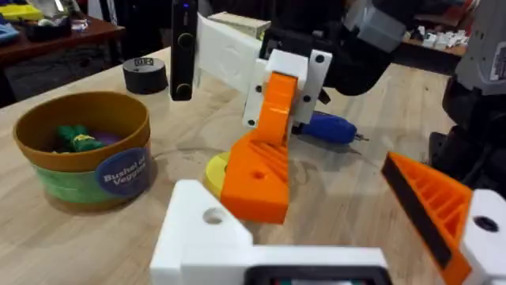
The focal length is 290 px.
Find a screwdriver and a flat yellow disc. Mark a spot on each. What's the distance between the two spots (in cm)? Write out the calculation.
Screwdriver: pixel (328, 126), depth ≈ 47.7 cm
Flat yellow disc: pixel (213, 169), depth ≈ 40.0 cm
Difference in the image plane ≈ 19.2 cm
Depth difference = 47.7 - 40.0 = 7.7 cm
Straight-line distance = √(difference in the image plane² + depth difference²) = √(19.2² + 7.7²) = 20.7 cm
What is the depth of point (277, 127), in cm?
19.4
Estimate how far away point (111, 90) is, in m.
0.594
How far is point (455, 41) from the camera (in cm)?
165.4
